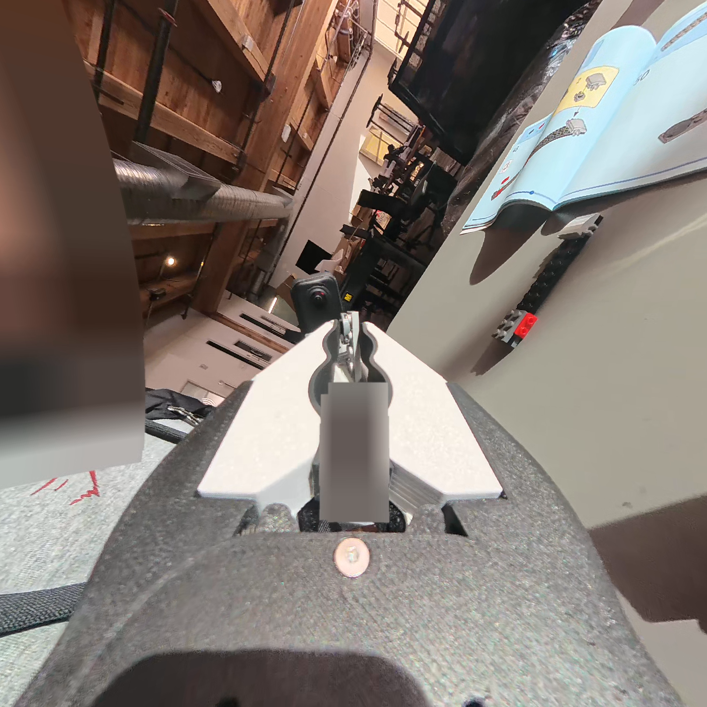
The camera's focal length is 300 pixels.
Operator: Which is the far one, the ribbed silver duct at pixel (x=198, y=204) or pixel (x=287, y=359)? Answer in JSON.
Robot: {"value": "ribbed silver duct at pixel (x=198, y=204)"}
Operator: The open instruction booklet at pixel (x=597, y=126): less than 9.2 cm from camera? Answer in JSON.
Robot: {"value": false}
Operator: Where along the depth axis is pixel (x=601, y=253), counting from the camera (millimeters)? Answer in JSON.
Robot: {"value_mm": 176}
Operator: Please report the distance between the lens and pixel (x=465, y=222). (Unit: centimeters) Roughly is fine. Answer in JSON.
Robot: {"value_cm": 41}
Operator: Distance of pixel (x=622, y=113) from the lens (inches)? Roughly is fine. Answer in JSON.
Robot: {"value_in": 8}
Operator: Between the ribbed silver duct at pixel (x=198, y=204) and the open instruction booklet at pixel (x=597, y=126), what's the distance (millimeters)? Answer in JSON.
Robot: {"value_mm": 3782}
